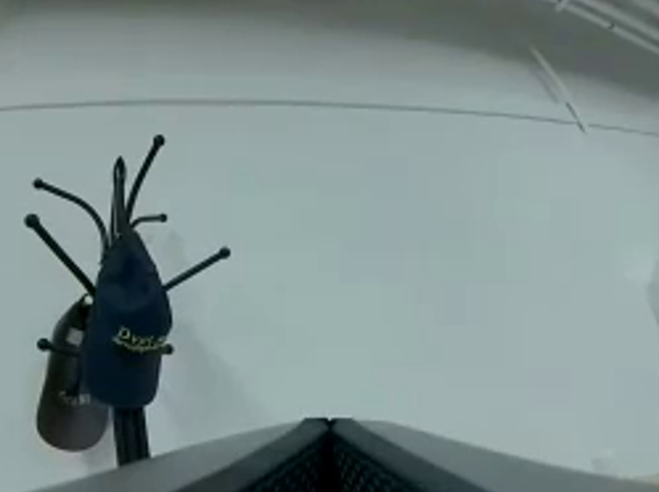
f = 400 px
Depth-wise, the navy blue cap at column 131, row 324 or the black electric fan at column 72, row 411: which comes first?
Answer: The navy blue cap.
